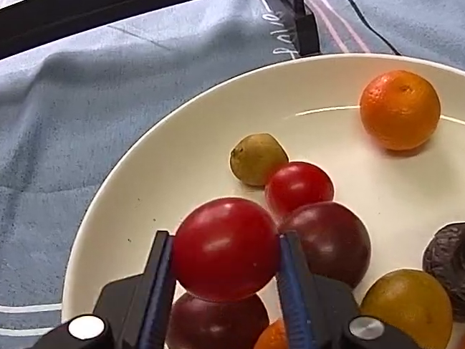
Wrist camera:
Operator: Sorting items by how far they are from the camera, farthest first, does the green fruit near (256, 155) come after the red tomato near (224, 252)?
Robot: No
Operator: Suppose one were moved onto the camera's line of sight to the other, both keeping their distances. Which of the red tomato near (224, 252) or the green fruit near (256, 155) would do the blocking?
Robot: The red tomato
